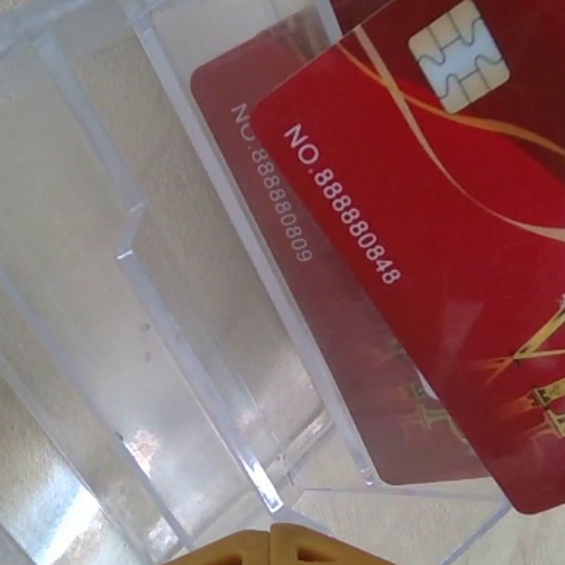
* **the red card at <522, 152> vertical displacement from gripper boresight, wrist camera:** Up: 58 mm
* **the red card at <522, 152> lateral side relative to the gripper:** Right
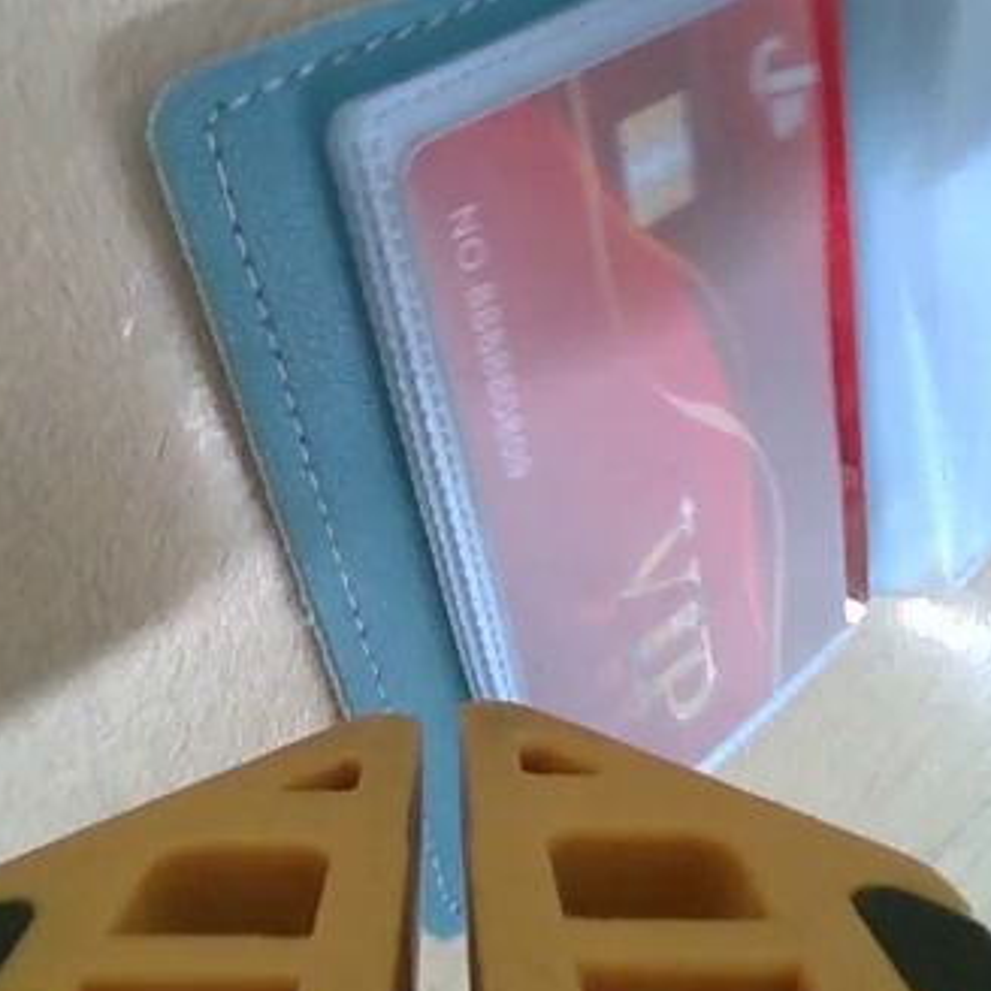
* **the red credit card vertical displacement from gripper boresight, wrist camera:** Up: 32 mm
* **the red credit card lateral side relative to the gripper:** Right
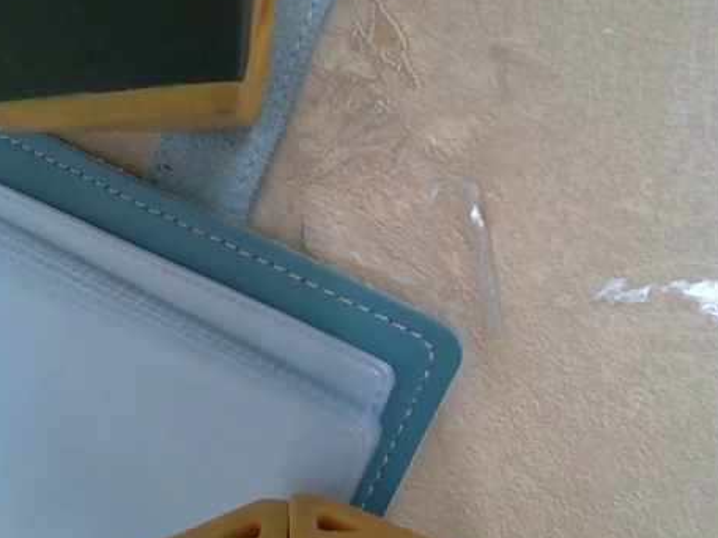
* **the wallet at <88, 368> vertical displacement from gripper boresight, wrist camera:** Up: 15 mm
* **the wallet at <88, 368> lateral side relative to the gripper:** Left
